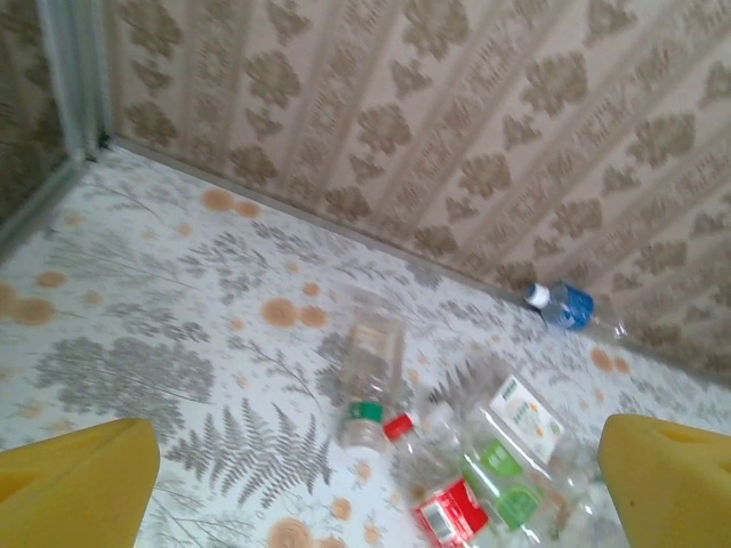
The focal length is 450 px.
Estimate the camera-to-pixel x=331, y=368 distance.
0.512 m.
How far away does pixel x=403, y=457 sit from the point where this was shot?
0.483 m.
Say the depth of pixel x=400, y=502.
0.455 m.
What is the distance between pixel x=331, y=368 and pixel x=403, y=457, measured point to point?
0.125 m.
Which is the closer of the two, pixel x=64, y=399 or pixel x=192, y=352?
Pixel x=64, y=399.
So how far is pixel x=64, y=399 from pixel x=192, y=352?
0.116 m.
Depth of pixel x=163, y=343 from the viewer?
0.459 m.
